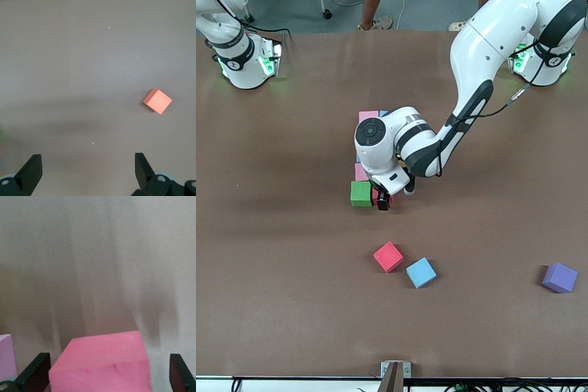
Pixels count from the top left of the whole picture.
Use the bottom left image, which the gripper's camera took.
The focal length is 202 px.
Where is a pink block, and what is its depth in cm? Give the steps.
Pixel: (103, 372)
Endpoints: (50, 382), (148, 370)
Apparent span = √((148 − 50)² + (382 − 370)²) = 99 px
Real span ≈ 5.6 cm
Distance = focal length × real span / apparent span = 202 × 5.6 / 99 = 11.4 cm
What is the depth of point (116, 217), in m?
0.168
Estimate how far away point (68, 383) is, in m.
0.112
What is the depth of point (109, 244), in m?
0.169
